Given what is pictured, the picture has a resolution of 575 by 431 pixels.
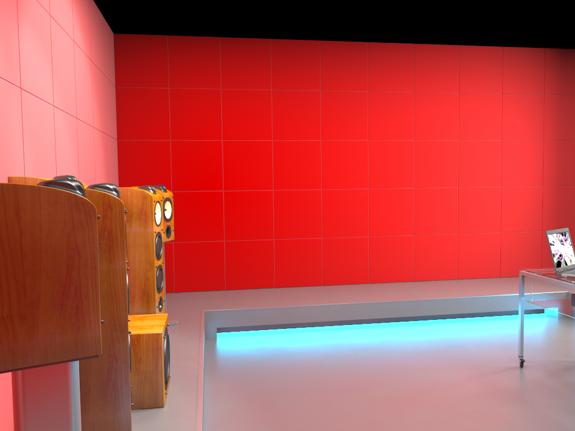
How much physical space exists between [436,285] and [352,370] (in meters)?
1.97

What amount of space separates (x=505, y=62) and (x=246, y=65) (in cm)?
278

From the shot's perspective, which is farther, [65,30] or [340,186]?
[340,186]

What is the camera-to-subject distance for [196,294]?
15.8 feet

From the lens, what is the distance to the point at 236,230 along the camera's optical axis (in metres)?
4.99

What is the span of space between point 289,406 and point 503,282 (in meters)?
3.27

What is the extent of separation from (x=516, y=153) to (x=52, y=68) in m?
4.65

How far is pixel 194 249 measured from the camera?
493cm

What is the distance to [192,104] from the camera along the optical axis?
4849 mm

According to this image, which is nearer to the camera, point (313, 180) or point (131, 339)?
point (131, 339)

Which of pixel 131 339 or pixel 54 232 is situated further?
pixel 131 339

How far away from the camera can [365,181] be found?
5.17m

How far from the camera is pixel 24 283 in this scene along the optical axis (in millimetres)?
1083

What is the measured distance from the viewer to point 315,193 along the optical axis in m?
5.10

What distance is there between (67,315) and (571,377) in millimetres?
3311

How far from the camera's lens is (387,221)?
5236 millimetres

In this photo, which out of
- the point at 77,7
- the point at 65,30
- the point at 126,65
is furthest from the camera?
the point at 126,65

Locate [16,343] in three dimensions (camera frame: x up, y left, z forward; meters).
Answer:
(-0.28, 0.59, 1.08)

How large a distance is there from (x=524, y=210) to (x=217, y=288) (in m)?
3.43

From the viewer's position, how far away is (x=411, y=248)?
208 inches

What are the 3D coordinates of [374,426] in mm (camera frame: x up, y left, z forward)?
(-1123, -465, 2653)

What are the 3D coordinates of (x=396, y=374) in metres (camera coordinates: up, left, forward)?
(-1.08, -0.74, 3.38)

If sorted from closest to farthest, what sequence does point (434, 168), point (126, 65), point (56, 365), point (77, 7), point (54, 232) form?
1. point (54, 232)
2. point (56, 365)
3. point (77, 7)
4. point (126, 65)
5. point (434, 168)
